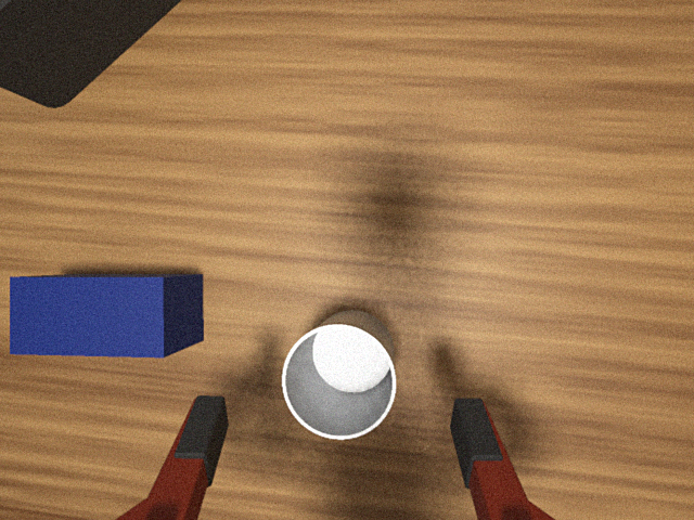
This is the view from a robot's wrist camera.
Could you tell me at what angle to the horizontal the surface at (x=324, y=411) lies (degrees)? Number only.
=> 89
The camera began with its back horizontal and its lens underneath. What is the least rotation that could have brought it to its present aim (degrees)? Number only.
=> 6
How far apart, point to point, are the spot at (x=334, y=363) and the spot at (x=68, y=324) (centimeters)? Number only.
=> 11.4
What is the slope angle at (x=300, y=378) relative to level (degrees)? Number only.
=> 89
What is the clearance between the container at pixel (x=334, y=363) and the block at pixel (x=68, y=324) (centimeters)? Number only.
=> 5.3
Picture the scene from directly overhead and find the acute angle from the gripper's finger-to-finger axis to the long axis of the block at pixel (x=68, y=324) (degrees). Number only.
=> 1
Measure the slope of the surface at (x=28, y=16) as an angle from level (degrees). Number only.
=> 90
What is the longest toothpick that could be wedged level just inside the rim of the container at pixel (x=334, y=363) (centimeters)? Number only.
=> 3.8
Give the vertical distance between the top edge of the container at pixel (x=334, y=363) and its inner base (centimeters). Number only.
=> 5.0
